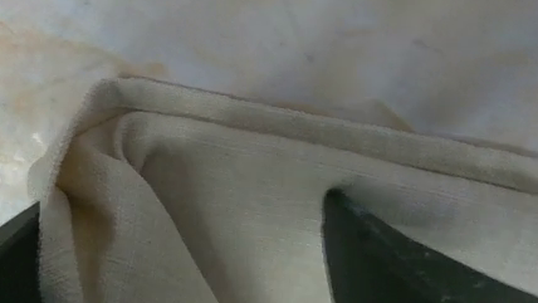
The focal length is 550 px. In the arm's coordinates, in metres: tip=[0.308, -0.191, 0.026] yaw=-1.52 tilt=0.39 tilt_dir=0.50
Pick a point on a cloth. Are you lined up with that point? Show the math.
Cloth: at (184, 177)
Spot straight below the gripper: (197, 198)
Gap right in the image ≈ -0.004 m
Gap up in the image ≈ 0.007 m
Image right, in the arm's axes = (cos(yaw), sin(yaw)) = (cos(-1.52), sin(-1.52)) = (0.051, -0.999)
Image up, in the arm's axes = (-sin(yaw), cos(yaw)) = (0.999, 0.051)
Move = gap right × image right + gap up × image up = -0.004 × (0.051, -0.999) + 0.007 × (0.999, 0.051) = (0.007, 0.004) m
Goal = tip + move = (0.308, -0.191) + (0.007, 0.004) = (0.315, -0.187) m
Distance to move = √(0.007² + 0.004²) = 0.008 m
Lined up (within 0.02 m)? 0.008 < 0.02, so yes
